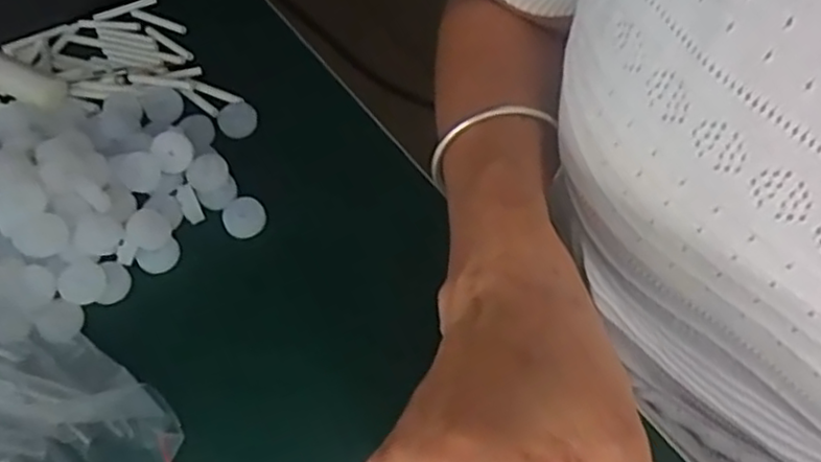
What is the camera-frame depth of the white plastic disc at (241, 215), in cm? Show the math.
Opposite edges: (221, 217), (267, 217)
Physical size parallel to the image plane: about 2.3 cm
Size in the image = 267 - 221 = 46 px
Focal length: about 730 px
Distance from the camera = focal length * physical size / size in the image = 730 * 2.3 / 46 = 36.5 cm
